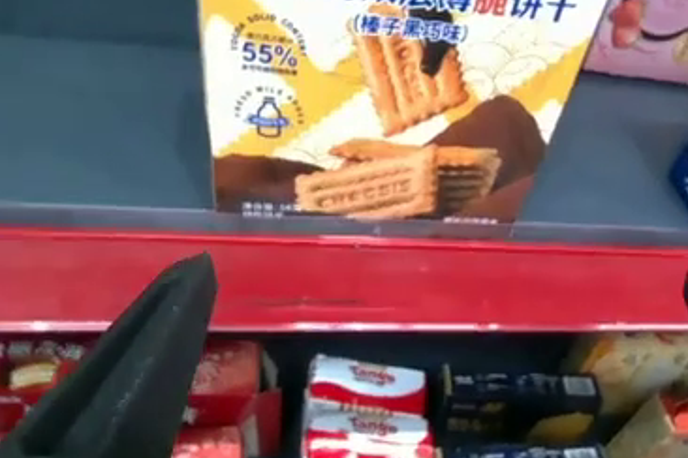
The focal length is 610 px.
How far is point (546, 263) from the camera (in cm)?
26.3
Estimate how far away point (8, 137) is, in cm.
24.4
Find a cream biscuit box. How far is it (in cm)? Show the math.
Position in the image: (395, 59)
Edges: (205, 88), (570, 88)
Size in the image = 570 − 205 = 365 px
Real size ≈ 11.8 cm
Depth = focal length × real size ÷ size in the image = 610 × 11.8 ÷ 365 = 19.7 cm
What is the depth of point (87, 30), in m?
0.31
